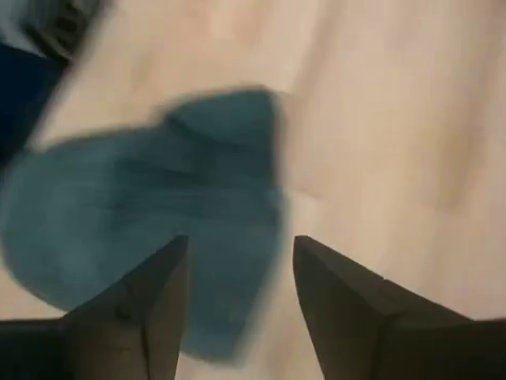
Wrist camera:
Along the line the hand is pointing, how far ahead of the fingertips does the blurred green hat at (141, 222) lie? No need to be exact. Reply in plain English.
The forward distance from the fingertips along the tool axis to the blurred green hat at (141, 222) is 137 millimeters.
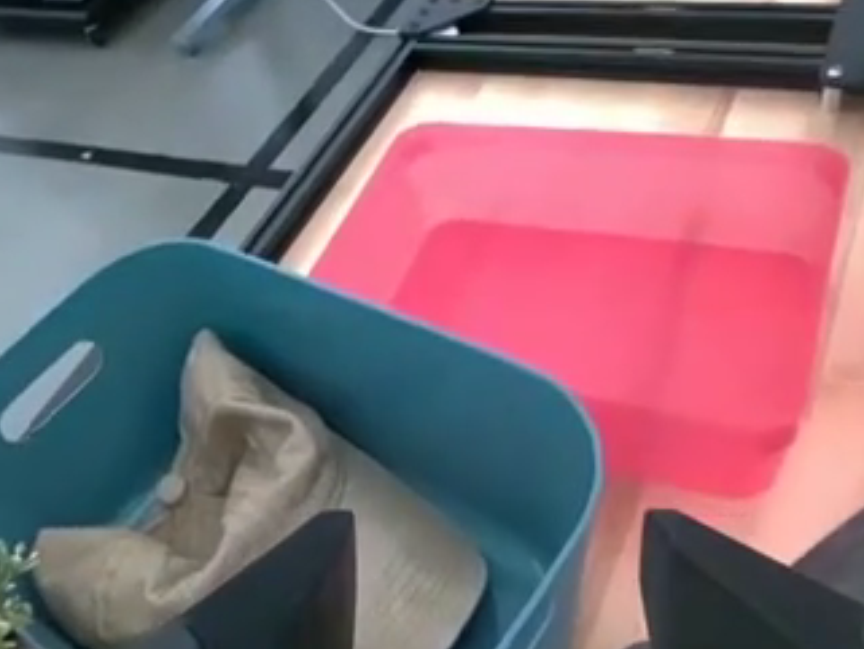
Along the line the hand is pointing, how far ahead of the fingertips does the teal bin at (445, 397) lie? No need to be exact. Reply in plain English.
The forward distance from the fingertips along the tool axis to the teal bin at (445, 397) is 254 millimeters.
